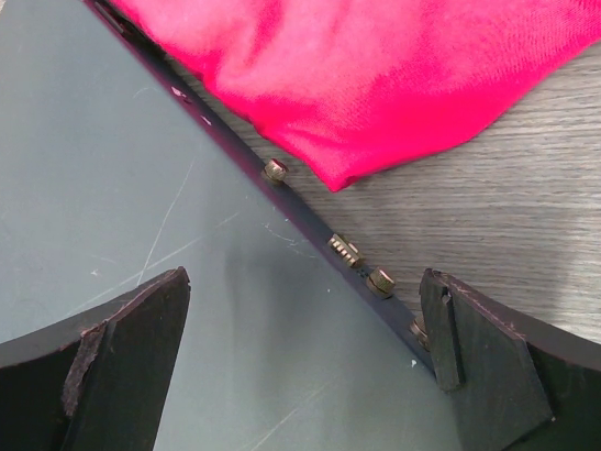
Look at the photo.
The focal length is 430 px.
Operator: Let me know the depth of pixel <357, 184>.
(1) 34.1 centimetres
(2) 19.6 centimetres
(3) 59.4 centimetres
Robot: (2) 19.6 centimetres
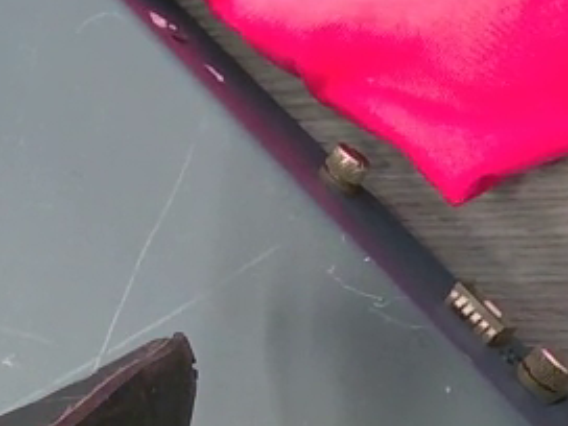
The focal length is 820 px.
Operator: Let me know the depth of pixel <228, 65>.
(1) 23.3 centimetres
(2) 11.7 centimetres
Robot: (1) 23.3 centimetres
